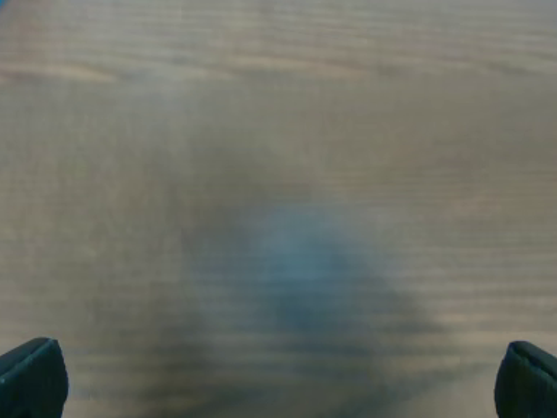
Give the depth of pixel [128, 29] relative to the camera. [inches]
About 11.8 in.

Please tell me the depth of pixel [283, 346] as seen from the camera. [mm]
Estimated at 199 mm.

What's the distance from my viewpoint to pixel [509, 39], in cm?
33.3 cm from the camera.

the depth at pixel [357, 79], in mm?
Approximately 294 mm.

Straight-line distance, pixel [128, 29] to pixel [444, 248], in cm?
Somewhere around 23.3 cm.

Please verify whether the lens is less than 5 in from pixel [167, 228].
no

